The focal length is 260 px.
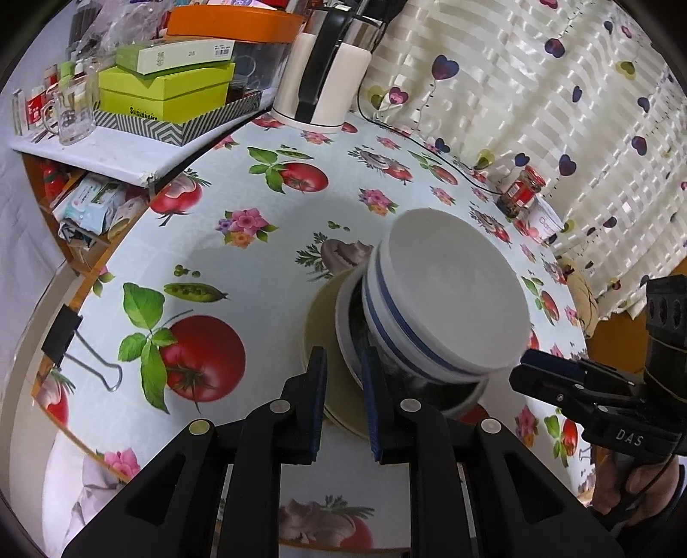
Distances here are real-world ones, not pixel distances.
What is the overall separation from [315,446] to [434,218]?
0.15 metres

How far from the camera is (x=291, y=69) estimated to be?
324mm

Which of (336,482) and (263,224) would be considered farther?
(263,224)

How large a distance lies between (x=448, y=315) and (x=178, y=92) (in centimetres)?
42.8

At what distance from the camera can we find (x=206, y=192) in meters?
0.25

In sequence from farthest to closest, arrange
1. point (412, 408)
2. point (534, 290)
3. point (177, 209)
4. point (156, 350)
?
point (534, 290), point (177, 209), point (156, 350), point (412, 408)

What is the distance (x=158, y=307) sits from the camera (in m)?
0.17

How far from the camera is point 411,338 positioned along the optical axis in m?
0.12

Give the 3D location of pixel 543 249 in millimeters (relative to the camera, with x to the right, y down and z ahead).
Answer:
(537, -104, 545)

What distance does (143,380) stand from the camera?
143mm

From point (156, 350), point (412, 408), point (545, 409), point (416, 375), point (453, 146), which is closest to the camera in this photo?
point (412, 408)

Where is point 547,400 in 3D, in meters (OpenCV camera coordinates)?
(0.132, 0.072, 0.119)

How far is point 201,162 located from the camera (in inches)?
10.71

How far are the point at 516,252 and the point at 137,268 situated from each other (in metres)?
0.60

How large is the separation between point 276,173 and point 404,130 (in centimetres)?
44.8

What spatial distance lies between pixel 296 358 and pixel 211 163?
26.4 cm

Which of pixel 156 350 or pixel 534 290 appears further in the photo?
pixel 534 290

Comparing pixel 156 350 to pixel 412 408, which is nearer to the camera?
pixel 412 408

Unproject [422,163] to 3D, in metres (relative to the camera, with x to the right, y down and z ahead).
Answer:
(0.172, -0.265, 0.500)

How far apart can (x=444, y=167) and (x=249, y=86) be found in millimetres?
487

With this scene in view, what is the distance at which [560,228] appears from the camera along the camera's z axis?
1.600 ft

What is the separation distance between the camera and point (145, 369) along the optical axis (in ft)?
0.48

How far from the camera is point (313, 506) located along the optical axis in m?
0.14
